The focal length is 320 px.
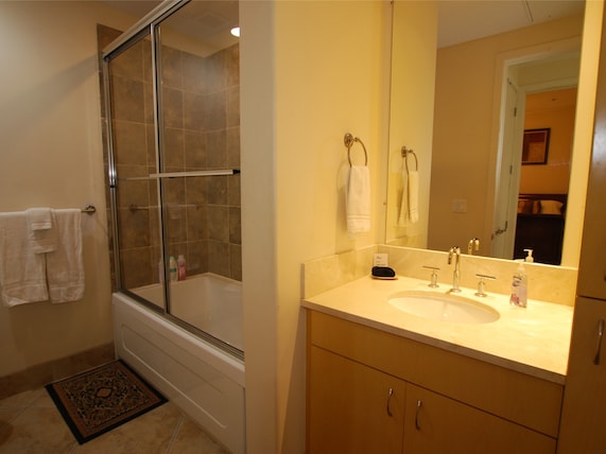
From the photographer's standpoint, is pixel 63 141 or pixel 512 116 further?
pixel 63 141

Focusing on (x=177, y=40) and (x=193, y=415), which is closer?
(x=193, y=415)

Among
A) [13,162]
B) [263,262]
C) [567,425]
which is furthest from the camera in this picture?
[13,162]

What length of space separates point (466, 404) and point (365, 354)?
34cm

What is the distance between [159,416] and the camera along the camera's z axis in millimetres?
1829

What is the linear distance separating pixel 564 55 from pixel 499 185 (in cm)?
53

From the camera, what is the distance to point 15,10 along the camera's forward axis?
184 cm

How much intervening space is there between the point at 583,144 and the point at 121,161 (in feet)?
8.57

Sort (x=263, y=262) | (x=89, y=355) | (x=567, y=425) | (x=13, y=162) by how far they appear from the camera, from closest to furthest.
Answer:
1. (x=567, y=425)
2. (x=263, y=262)
3. (x=13, y=162)
4. (x=89, y=355)

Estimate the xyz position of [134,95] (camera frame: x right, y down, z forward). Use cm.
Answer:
(-123, -95, 234)

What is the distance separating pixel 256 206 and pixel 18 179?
5.60 feet

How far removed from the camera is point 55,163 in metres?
2.06

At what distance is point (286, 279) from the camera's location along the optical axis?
1238mm

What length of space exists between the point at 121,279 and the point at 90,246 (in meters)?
0.32

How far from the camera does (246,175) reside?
123 cm

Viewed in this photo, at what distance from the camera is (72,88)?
6.85 ft

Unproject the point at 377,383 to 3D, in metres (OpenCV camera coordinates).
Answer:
(0.26, 0.56, 1.16)

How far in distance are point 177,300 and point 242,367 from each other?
1.09 m

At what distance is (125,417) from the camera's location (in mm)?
1801

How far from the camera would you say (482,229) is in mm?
1514

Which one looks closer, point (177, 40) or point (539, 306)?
point (539, 306)

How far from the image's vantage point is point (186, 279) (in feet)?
8.57

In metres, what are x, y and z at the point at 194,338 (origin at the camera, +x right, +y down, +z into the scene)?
(-0.57, 0.59, 1.70)
